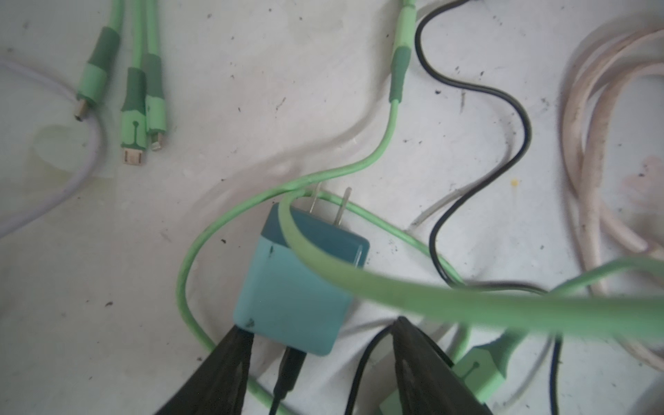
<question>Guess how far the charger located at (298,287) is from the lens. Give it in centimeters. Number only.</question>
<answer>9</answer>
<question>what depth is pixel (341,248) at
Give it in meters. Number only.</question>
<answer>0.09</answer>
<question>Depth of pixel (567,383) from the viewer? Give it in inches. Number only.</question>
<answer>5</answer>
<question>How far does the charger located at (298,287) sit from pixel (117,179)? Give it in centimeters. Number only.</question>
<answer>9</answer>
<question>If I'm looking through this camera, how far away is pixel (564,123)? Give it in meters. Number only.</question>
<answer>0.13</answer>
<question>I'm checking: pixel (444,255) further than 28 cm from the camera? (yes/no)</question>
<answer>No.</answer>
